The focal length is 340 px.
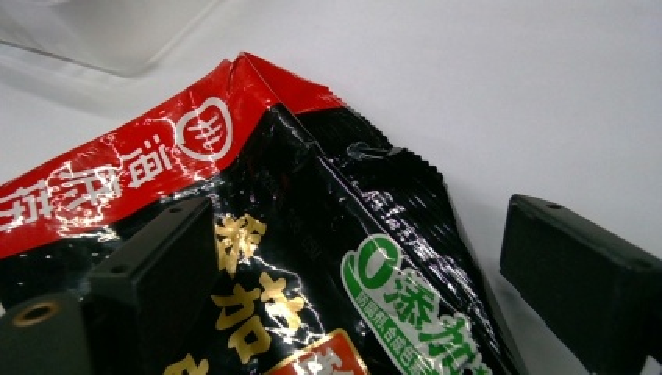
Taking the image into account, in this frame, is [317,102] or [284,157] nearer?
[284,157]

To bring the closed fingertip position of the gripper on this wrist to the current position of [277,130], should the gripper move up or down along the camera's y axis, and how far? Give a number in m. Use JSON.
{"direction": "up", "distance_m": 0.027}

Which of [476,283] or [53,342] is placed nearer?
[53,342]

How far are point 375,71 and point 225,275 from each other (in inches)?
4.73

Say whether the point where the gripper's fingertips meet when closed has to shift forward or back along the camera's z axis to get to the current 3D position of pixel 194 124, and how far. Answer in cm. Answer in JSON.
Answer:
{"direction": "forward", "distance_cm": 2.2}

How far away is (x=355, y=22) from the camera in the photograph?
19.2 cm

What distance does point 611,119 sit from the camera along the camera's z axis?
126 millimetres

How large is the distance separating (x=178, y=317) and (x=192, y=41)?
0.659 feet

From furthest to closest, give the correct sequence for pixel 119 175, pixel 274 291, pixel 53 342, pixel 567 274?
1. pixel 119 175
2. pixel 274 291
3. pixel 567 274
4. pixel 53 342

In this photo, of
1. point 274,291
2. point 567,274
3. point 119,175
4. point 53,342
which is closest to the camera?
point 53,342

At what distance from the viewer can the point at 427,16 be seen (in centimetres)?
18.2

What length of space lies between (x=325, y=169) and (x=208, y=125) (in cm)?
6.0

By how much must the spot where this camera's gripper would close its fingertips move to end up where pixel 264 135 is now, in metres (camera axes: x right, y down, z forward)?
(-0.031, -0.026, 0.003)

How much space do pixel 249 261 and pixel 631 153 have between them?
0.14 m

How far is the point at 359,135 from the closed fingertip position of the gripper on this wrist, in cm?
2.7

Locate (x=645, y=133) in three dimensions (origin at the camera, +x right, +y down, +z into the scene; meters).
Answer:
(0.113, -0.020, 0.121)

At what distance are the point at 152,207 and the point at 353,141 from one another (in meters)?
0.07

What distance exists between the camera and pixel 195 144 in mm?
129

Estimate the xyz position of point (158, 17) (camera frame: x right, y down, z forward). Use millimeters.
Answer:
(-102, -102, 201)

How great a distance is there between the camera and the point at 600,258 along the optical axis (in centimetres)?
6.2

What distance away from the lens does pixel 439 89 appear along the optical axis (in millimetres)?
152

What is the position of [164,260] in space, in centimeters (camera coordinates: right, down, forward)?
(-3.1, 1.3, 6.3)

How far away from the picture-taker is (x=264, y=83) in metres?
0.13

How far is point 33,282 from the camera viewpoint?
9.3cm

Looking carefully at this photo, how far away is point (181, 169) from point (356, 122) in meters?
0.07

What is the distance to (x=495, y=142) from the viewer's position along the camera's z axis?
131 mm

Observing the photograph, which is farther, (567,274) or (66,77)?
(66,77)
